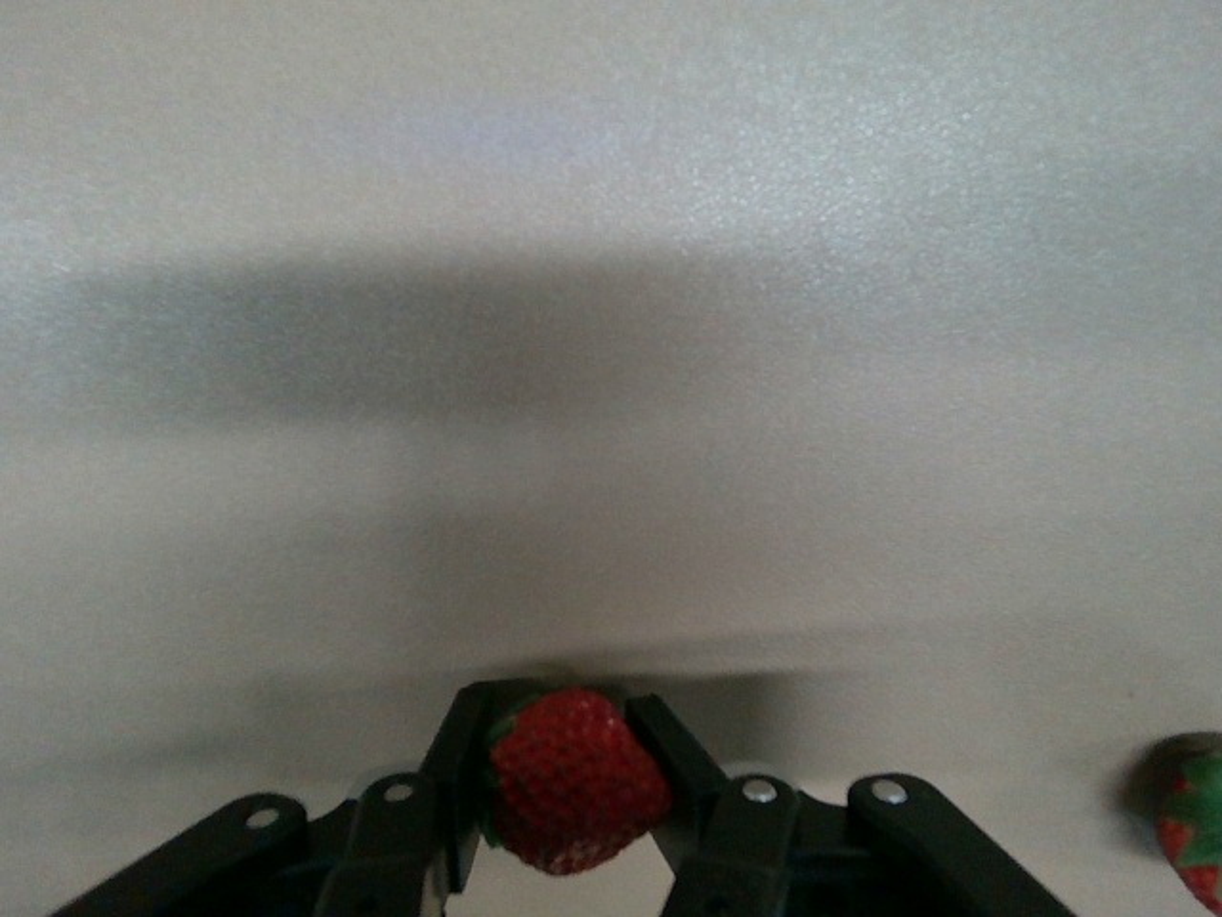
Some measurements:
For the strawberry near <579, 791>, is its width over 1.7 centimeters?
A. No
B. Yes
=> B
